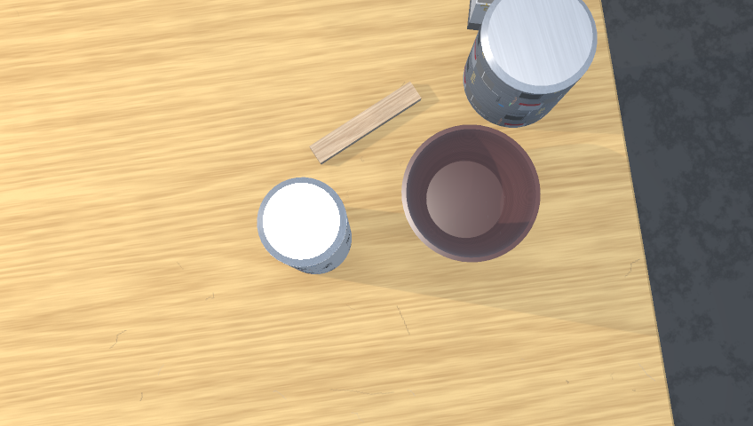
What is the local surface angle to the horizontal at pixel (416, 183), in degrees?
64 deg.
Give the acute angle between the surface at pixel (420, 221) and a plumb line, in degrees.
24 deg.
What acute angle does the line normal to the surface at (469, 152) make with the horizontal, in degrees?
29 deg.
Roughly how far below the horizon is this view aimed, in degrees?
84 deg.
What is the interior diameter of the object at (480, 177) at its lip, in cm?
9cm.
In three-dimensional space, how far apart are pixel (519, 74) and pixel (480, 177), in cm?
11cm.
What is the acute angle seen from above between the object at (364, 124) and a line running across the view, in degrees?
33 deg.
